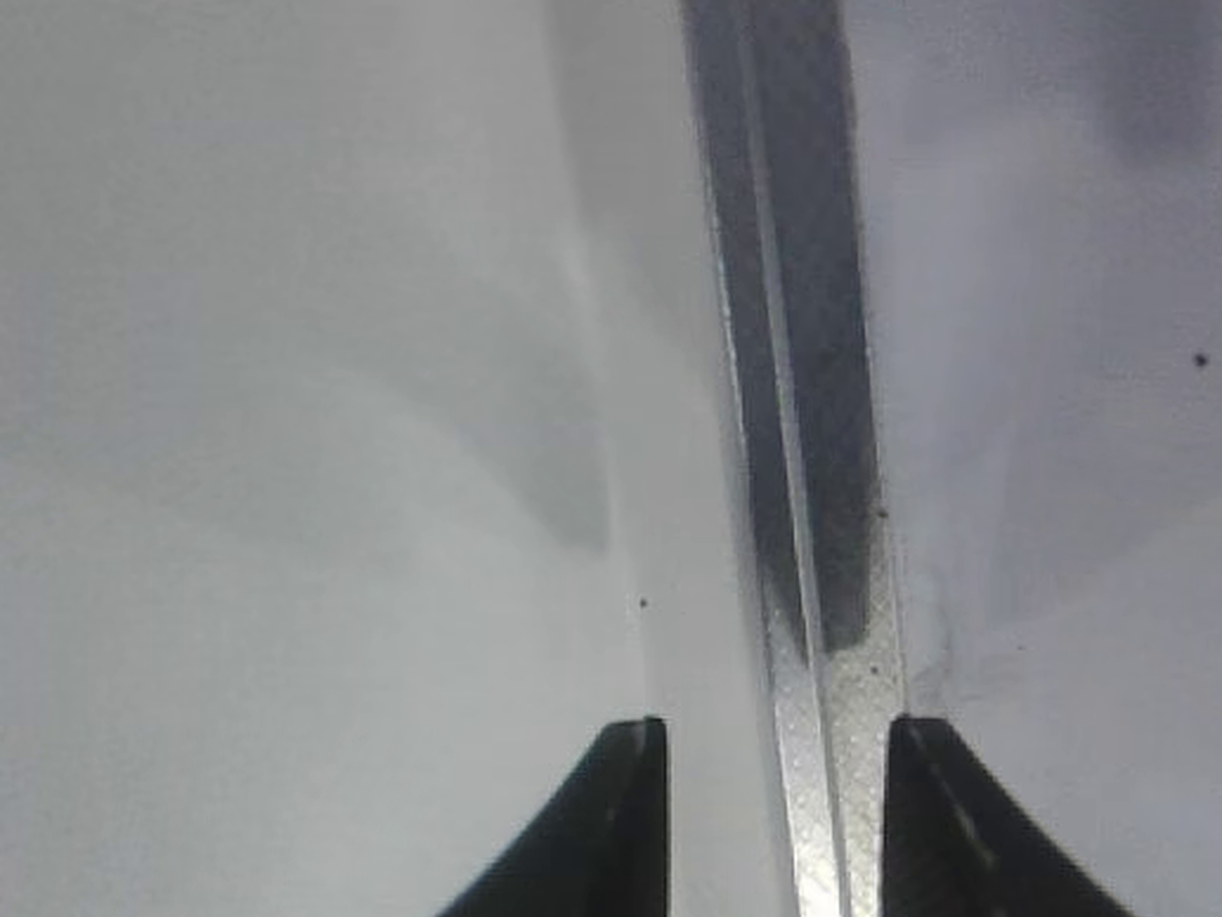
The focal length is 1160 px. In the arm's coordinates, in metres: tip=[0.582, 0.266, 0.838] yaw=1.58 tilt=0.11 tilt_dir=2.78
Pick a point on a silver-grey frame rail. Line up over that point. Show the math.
Silver-grey frame rail: pixel (816, 681)
Where the gripper would land: (766, 678)
Gap right in the image ≈ 0.007 m
Gap up in the image ≈ -0.001 m
Image right, in the arm's axes = (cos(yaw), sin(yaw)) = (cos(1.58), sin(1.58)) = (-0.009, 1.000)
Image up, in the arm's axes = (-sin(yaw), cos(yaw)) = (-1.000, -0.009)
Move = gap right × image right + gap up × image up = 0.007 × (-0.009, 1.000) + (-0.001) × (-1.000, -0.009) = (0.001, 0.007) m
Goal = tip + move = (0.582, 0.266) + (0.001, 0.007) = (0.583, 0.273) m
Distance to move = √(0.001² + 0.007²) = 0.007 m
Lined up before the move (within 0.02 m)? 0.007 < 0.02, so yes
